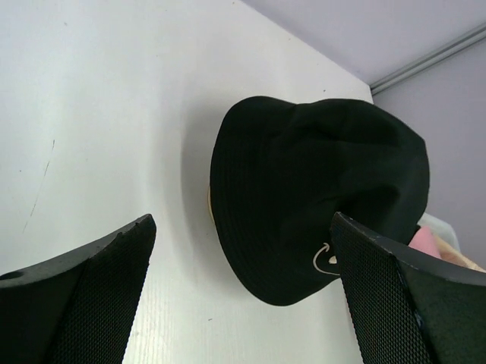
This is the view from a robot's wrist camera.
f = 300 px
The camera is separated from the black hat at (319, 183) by 10.7 in.
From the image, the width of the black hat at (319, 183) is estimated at 8.2 in.
